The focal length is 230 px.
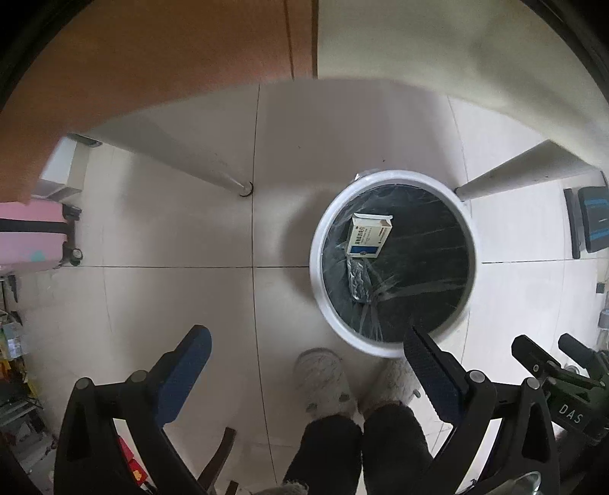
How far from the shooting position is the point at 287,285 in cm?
57.4

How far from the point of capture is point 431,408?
1.841 ft

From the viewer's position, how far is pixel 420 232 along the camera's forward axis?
15.25 inches

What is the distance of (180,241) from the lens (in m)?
0.586

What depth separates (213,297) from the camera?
1.919 ft

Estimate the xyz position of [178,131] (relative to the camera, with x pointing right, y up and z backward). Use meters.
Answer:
(-0.417, 0.410, -0.583)

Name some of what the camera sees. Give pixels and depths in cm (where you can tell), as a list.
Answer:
- pink suitcase (31, 237)
- tiled floor (171, 237): 58.7 cm

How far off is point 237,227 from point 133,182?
1.449 ft

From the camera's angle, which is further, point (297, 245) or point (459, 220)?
point (297, 245)

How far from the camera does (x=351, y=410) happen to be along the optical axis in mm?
504

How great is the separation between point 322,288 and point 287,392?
0.447m

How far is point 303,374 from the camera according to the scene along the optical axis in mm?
547

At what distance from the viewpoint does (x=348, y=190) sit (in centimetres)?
30.3

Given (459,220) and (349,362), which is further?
(349,362)

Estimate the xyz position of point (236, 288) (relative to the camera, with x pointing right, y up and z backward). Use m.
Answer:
(-0.185, -0.078, -0.581)

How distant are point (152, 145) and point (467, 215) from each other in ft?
1.349

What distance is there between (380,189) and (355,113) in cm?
37.6
